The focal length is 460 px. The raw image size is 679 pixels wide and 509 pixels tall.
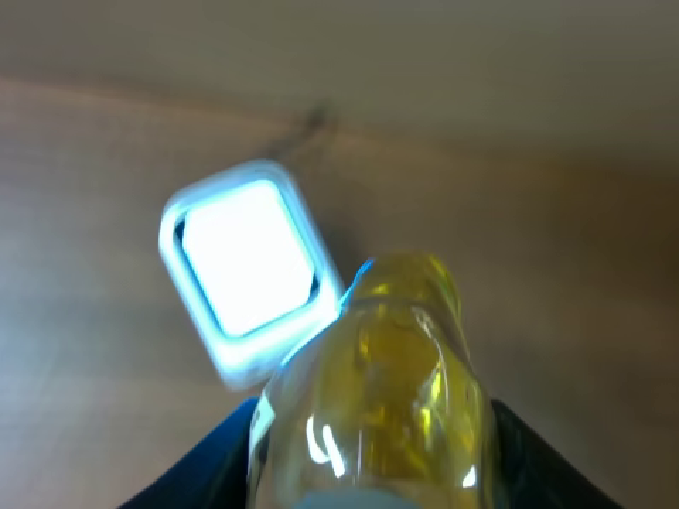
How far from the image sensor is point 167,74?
37.5 centimetres

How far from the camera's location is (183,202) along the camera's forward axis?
288mm

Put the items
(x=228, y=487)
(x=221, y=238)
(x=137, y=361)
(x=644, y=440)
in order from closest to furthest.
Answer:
(x=228, y=487) → (x=221, y=238) → (x=137, y=361) → (x=644, y=440)

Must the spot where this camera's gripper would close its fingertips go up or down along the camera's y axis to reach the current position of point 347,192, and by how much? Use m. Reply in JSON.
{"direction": "up", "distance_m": 0.088}

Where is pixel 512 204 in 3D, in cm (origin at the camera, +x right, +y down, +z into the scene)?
(16.2, -4.7, 41.6)

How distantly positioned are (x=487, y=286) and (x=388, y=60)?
0.202 m

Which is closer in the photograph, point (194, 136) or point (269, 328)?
point (269, 328)

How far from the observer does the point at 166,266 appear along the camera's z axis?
36.3cm

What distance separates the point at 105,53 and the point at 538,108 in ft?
1.130

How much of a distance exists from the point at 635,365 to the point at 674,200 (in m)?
0.182

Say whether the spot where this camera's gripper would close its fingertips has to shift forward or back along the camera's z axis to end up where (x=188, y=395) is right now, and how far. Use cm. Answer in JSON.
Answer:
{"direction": "forward", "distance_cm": 24.4}

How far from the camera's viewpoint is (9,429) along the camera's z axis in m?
0.320

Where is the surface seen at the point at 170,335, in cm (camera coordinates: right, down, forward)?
(-12.4, 6.0, 34.9)

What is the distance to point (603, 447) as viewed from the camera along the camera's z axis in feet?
1.183

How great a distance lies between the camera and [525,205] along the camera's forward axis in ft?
1.369

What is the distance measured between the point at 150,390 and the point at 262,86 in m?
0.249

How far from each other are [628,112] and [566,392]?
24.0 cm

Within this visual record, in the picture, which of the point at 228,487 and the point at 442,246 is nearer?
the point at 228,487

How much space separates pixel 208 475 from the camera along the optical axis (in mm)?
65

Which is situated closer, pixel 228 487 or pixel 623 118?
pixel 228 487

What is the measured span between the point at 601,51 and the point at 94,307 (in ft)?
1.327

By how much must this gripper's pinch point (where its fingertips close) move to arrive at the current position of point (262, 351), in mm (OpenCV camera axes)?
(-57, 28, 209)

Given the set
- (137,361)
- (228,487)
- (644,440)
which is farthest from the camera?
(644,440)

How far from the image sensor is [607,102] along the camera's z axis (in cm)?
35.2

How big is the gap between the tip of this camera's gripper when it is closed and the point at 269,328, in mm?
212

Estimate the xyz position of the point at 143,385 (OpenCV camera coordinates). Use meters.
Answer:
(-0.139, 0.093, 0.337)

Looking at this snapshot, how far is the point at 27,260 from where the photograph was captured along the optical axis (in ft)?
1.159
